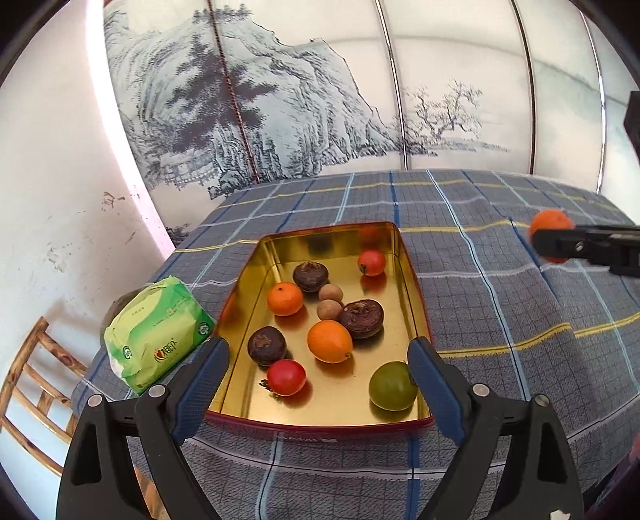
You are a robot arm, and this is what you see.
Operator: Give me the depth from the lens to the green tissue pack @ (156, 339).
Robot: 20.9 cm
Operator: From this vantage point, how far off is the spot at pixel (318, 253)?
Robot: 33.3 cm
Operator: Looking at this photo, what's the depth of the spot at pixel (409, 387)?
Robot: 15.0 cm
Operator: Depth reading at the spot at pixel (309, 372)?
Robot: 20.9 cm
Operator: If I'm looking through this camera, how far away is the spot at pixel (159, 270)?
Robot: 41.8 cm
